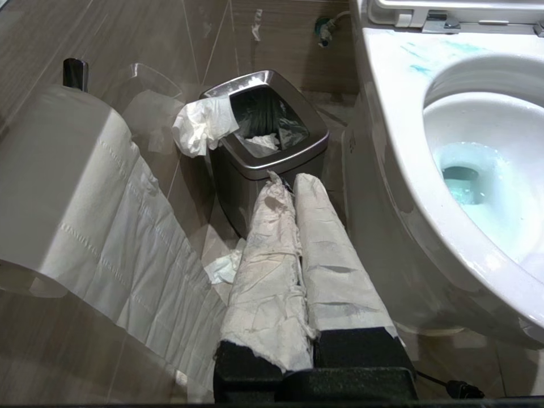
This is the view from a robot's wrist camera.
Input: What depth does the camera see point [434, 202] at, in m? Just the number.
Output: 0.407
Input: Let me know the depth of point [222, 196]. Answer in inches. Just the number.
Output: 28.8
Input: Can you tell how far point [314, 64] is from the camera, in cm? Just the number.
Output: 103.8
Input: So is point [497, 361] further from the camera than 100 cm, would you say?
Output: no
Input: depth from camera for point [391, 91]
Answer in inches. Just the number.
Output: 19.9
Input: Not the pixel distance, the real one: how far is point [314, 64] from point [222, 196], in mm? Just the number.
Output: 537
